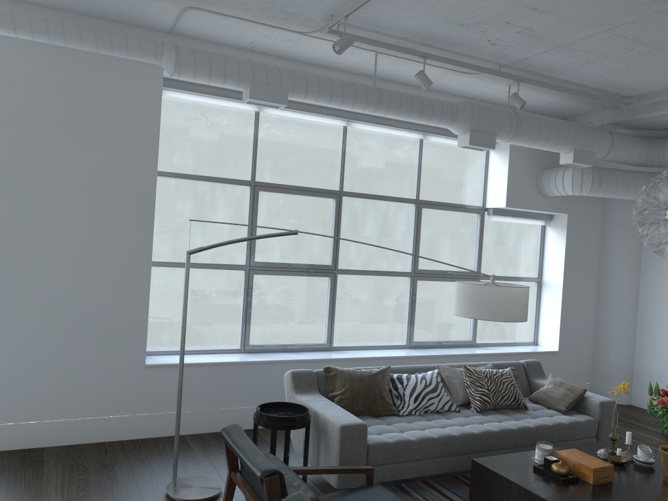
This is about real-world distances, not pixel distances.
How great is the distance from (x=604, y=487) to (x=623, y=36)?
298cm

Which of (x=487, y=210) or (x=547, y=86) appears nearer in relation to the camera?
(x=547, y=86)

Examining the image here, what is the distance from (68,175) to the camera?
14.1ft

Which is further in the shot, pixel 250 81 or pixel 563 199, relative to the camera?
pixel 563 199

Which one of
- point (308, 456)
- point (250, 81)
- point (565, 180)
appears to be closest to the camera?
point (308, 456)

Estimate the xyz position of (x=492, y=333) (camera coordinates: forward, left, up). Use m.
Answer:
(27.48, -7.55, -3.92)

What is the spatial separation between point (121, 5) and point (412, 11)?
6.68 ft

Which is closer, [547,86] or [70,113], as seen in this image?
[70,113]

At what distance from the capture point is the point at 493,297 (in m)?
3.28

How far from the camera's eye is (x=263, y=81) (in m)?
4.22

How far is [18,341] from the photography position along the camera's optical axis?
13.8 feet

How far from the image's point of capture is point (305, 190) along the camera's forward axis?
5.51m

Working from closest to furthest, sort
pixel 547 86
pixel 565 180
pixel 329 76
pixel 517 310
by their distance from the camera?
pixel 517 310, pixel 329 76, pixel 547 86, pixel 565 180

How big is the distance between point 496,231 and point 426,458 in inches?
959

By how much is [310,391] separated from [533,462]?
1.60m

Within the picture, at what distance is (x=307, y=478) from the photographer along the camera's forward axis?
4038 millimetres

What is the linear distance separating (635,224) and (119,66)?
3.81m

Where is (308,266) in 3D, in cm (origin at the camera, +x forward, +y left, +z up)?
(555, 24, -15)

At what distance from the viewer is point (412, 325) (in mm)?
6116

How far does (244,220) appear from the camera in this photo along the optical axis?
20139 millimetres

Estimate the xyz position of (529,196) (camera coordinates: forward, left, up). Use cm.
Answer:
(635, -214, 59)

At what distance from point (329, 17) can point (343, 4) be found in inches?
10.1

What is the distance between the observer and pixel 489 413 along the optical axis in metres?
4.53
